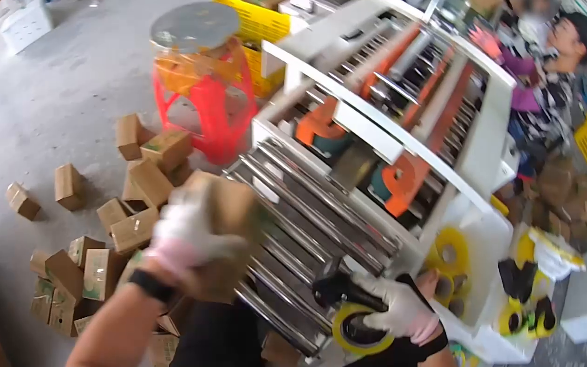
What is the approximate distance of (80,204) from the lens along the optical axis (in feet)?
3.52

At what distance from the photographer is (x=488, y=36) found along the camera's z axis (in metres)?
0.88

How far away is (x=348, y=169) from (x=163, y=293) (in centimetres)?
49.8

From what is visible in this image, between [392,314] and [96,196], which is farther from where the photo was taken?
[96,196]

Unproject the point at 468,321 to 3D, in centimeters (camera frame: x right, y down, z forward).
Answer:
(63.4, 48.7, 77.7)

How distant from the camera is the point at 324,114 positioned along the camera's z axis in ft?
2.10

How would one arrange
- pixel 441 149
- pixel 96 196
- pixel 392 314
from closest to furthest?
pixel 392 314 → pixel 441 149 → pixel 96 196

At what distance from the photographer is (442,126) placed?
2.367ft

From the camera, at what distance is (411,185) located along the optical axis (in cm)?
57.5

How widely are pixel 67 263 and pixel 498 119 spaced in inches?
55.12

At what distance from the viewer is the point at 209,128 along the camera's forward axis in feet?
3.54

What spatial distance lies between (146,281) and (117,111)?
1.44 metres

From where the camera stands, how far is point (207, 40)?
2.595 ft

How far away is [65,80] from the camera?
1.47m

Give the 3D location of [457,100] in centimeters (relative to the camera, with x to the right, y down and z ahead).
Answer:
(51.6, -24.4, 74.7)

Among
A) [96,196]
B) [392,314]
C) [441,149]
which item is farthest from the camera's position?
[96,196]

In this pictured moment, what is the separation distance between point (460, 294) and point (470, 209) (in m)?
0.69

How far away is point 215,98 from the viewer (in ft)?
3.28

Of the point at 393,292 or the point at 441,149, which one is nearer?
the point at 393,292

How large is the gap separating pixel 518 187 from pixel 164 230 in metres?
2.05

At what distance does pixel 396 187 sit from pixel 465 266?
83.0 cm

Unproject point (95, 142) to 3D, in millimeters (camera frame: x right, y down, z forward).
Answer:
(-1044, -214, 1230)
